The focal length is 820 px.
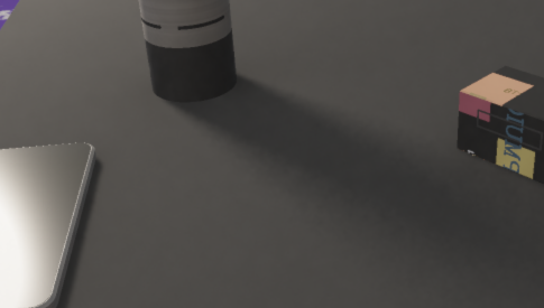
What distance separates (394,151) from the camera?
1.587ft

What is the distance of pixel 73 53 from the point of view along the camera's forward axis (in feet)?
2.123

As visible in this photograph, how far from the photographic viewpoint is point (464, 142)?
474 millimetres

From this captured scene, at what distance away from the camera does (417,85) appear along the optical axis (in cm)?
55.8

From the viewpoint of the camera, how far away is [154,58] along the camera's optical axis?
1.815ft

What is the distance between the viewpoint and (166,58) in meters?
0.545

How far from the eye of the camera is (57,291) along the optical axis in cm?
38.5

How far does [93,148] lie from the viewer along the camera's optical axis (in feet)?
1.632

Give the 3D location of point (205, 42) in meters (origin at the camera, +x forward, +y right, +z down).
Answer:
(0.540, -0.043, -0.074)

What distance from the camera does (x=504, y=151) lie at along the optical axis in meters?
0.454
